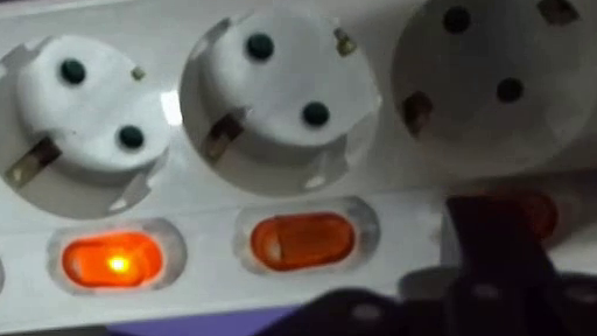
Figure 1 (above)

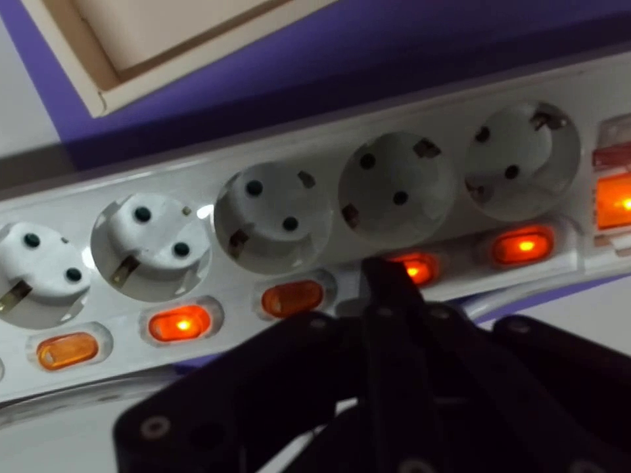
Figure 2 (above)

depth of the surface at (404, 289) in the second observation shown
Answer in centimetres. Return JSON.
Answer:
{"value_cm": 14.5}
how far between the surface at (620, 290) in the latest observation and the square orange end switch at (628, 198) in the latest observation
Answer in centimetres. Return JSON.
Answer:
{"value_cm": 8.1}
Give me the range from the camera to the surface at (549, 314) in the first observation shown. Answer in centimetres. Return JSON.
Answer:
{"value_cm": 12.3}
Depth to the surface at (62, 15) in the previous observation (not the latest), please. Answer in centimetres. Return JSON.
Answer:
{"value_cm": 16.6}
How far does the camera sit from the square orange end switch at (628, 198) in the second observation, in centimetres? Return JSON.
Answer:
{"value_cm": 17.0}
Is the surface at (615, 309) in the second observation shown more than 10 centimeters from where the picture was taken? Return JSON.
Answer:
{"value": true}
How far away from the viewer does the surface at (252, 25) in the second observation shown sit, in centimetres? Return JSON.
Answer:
{"value_cm": 15.1}
